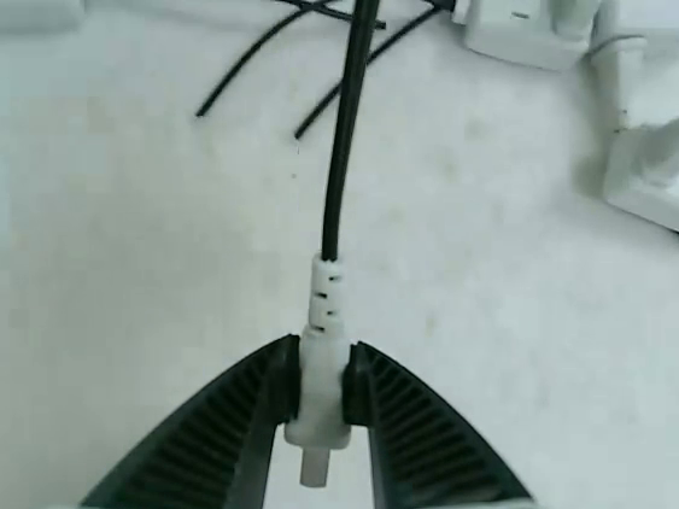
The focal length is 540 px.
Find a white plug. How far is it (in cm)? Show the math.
Pixel: (532, 33)
Edge pixels: (464, 35), (590, 35)
Apparent size = 590 - 464 = 126 px
Actual size ≈ 5.1 cm
Depth = focal length * actual size / apparent size = 540 * 5.1 / 126 = 21.9 cm
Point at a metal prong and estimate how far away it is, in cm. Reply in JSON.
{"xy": [315, 464], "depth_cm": 13.6}
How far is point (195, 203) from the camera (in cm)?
23.1
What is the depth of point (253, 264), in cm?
22.8
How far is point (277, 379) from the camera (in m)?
0.119
